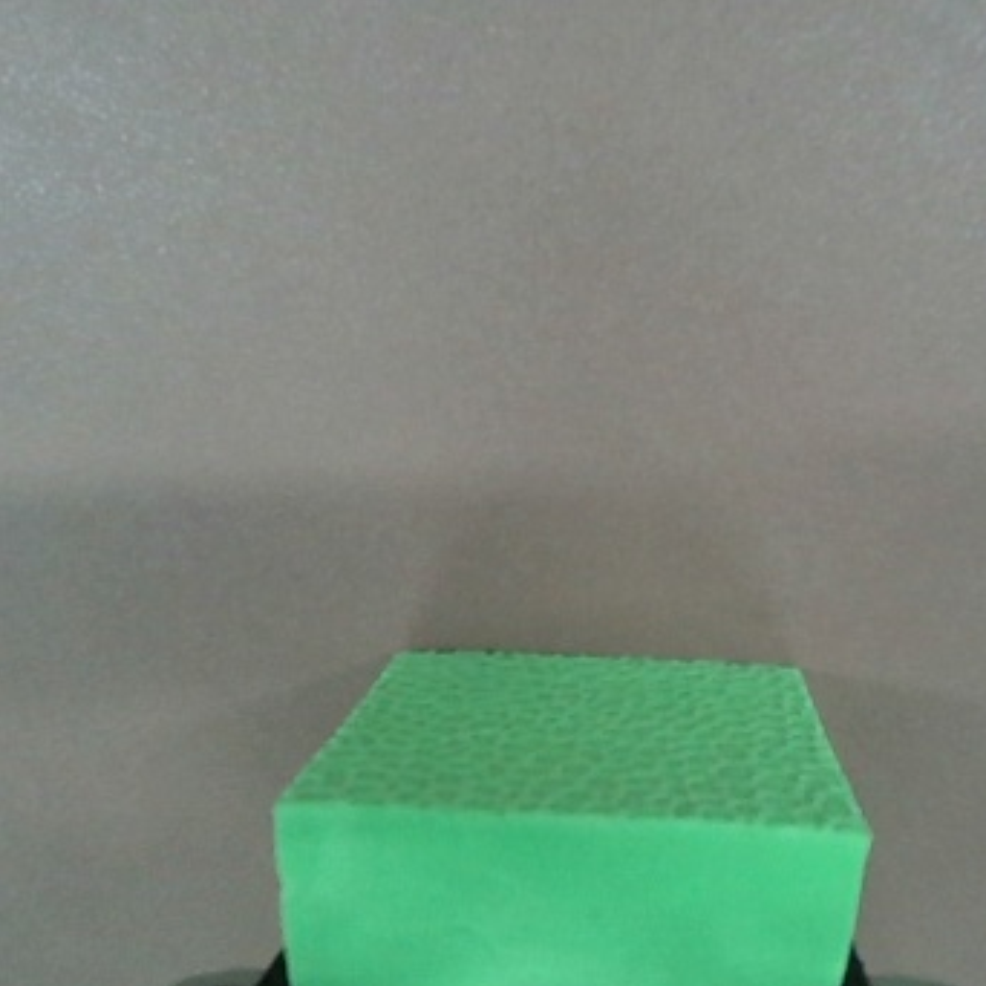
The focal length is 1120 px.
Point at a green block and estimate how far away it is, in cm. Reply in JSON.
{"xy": [569, 875], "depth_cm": 11.3}
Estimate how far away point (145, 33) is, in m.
0.15
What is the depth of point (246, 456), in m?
0.16
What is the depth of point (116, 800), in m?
0.17
